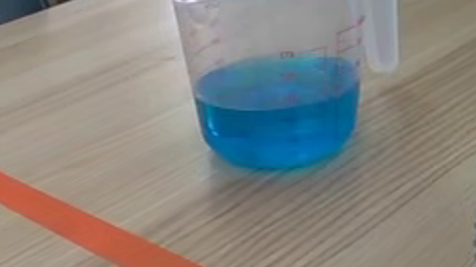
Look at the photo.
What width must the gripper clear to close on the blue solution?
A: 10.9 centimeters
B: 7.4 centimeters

B

